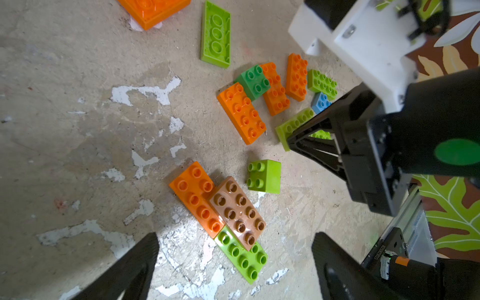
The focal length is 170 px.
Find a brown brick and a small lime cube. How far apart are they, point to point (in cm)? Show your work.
Brown brick: at (237, 213), depth ≈ 16.3 cm
Small lime cube: at (265, 177), depth ≈ 17.2 cm
Offset across the image ≈ 4.2 cm
Depth offset = 17.2 − 16.3 = 0.9 cm
Straight-line distance = √(offset across the image² + depth offset²) = √(4.2² + 0.9²) = 4.3 cm
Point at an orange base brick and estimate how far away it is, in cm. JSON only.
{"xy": [193, 193], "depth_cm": 15.2}
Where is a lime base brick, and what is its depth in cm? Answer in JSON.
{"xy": [245, 259], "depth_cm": 16.7}
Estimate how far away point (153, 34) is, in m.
0.164
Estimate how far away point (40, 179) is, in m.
0.114
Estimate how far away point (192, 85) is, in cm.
17.8
